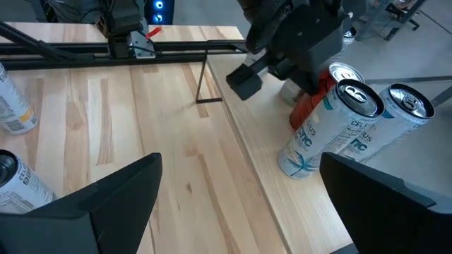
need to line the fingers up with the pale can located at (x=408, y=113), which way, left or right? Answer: right
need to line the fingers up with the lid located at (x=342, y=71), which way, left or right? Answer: right
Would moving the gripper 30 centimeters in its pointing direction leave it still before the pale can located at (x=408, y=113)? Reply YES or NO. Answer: NO.
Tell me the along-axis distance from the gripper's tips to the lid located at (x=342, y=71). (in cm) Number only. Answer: 24.3
